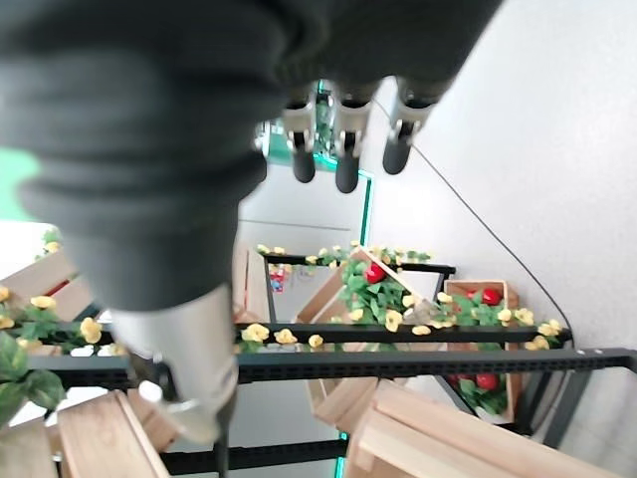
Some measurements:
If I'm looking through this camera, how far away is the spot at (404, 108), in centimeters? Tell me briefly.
I'd say 13.8 cm.

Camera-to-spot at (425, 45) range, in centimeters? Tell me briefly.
It's roughly 8.2 cm from the lens.

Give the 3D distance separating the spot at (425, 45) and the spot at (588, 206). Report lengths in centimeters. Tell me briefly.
Estimated: 99.2 cm.

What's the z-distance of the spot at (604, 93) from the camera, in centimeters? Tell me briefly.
76.8 cm, roughly.

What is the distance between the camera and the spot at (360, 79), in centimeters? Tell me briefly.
Maybe 9.4 cm.

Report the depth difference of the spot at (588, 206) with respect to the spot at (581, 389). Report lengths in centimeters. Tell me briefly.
About 12.5 cm further away.

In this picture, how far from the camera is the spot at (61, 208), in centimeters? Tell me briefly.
About 6.2 cm from the camera.

